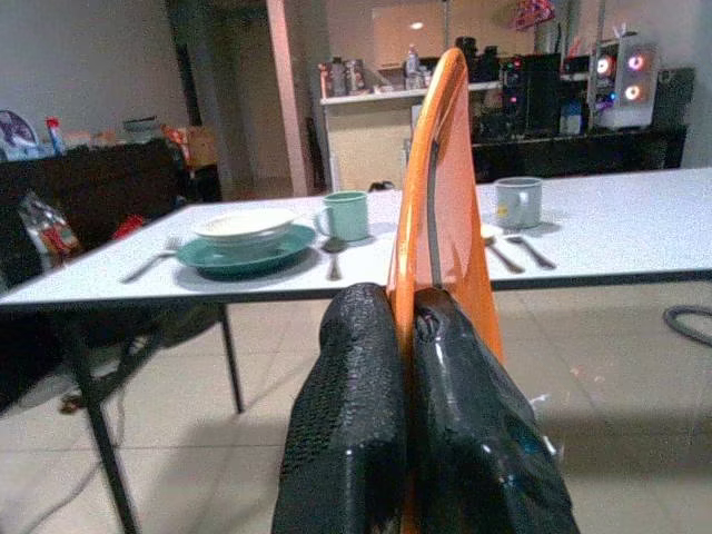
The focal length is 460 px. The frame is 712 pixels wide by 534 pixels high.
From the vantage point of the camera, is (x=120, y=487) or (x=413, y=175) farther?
(x=120, y=487)

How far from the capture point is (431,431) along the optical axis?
6.2 cm

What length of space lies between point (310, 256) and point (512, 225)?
350mm

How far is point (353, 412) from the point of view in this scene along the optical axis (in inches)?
2.36

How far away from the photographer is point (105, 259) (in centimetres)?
82.4

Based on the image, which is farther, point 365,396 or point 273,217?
point 273,217

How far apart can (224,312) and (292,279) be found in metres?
0.713

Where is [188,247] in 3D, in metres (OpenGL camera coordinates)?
(-0.277, 0.030, -0.730)

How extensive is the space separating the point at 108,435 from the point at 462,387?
922 millimetres

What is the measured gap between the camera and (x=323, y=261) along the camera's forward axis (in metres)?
0.716

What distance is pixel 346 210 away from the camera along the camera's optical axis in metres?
0.774

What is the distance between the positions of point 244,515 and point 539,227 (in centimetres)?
94.3

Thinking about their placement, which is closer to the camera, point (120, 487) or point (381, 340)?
point (381, 340)

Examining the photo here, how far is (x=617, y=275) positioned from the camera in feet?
1.915

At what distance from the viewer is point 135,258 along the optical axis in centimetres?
81.3

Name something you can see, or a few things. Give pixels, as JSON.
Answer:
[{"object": "plate", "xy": [445, 200]}]

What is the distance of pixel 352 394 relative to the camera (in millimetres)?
62

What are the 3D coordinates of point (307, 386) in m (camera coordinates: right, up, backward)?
(-0.008, -0.019, -0.070)
